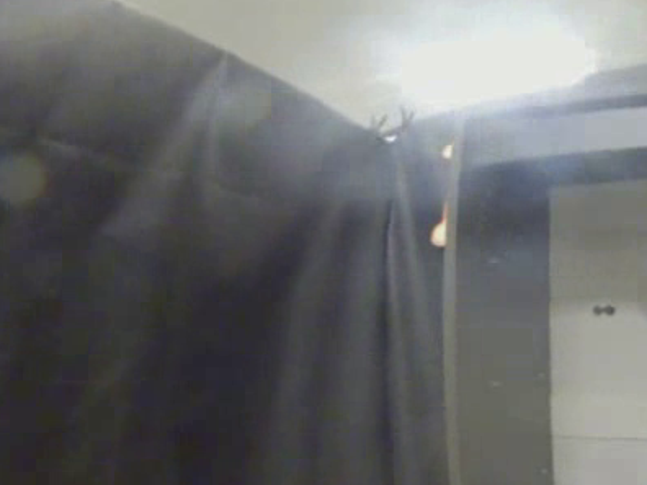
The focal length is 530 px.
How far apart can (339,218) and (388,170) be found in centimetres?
20.4

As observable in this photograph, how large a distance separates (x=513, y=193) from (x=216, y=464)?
69.3 centimetres

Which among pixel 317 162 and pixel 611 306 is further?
pixel 317 162

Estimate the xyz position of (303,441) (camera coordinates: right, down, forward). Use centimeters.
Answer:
(-6.4, 41.8, 98.6)

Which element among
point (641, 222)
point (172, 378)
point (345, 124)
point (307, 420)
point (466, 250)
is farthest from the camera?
point (345, 124)

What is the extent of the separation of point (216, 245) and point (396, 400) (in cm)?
51.8

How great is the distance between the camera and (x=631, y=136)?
54.6cm

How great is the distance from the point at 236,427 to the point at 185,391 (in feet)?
0.411

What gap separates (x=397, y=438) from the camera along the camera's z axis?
1.045 m

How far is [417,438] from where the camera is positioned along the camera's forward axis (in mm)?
1013

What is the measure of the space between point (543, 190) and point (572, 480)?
1.679 feet

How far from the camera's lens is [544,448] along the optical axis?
2.139ft

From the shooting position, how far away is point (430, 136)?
122.0cm

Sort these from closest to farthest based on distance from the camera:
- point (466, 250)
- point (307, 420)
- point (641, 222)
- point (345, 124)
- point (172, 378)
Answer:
point (466, 250)
point (641, 222)
point (172, 378)
point (307, 420)
point (345, 124)

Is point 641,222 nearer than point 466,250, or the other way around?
point 466,250

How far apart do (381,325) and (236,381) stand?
38.2 cm

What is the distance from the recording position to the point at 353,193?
121.5 centimetres

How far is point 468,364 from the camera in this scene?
0.531 metres

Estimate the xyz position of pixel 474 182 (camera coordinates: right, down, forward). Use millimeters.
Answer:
(166, -79, 592)

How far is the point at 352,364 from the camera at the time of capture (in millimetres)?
1104

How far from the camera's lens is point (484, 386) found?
552 mm

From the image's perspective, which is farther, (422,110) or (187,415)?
(422,110)

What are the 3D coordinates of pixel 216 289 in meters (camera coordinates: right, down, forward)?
(-0.195, 0.080, 0.945)
